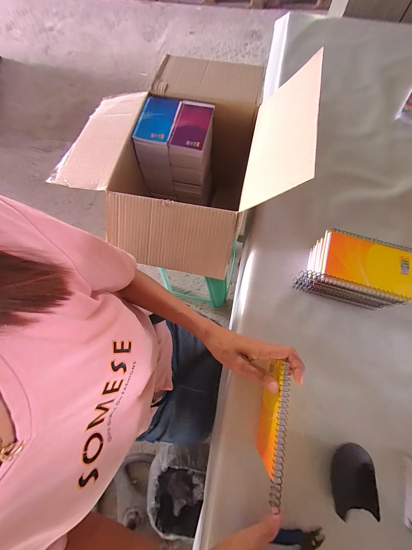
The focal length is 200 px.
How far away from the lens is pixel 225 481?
29.7 centimetres

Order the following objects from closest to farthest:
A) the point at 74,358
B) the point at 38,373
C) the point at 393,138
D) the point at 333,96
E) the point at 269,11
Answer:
the point at 38,373 < the point at 74,358 < the point at 393,138 < the point at 333,96 < the point at 269,11

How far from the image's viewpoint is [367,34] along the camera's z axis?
55.2cm

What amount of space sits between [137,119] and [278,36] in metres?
0.583

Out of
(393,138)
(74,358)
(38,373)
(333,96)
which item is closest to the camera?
(38,373)

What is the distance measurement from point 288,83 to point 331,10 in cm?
70.5

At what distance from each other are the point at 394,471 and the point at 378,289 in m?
0.269

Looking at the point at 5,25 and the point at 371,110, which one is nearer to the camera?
the point at 371,110

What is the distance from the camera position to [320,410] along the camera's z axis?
0.324 meters

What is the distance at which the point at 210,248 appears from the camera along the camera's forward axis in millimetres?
416

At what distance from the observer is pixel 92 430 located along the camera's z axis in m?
0.220

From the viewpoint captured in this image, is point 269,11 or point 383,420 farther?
point 269,11

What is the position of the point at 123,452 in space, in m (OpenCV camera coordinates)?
(-0.106, 0.226, 0.259)

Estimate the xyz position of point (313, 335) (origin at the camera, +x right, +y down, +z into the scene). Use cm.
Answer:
(19.3, 10.7, 36.4)

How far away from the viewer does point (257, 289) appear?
0.386m

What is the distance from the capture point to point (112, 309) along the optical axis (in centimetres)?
26.8

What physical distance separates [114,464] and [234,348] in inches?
7.96

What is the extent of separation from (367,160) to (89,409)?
2.207 ft

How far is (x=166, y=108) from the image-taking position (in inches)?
18.49

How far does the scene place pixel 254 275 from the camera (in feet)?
1.300

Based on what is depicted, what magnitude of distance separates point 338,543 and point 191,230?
523 mm

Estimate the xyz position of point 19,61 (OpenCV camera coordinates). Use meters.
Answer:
(-1.379, -1.573, 1.502)

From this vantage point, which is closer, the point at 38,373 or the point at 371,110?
the point at 38,373
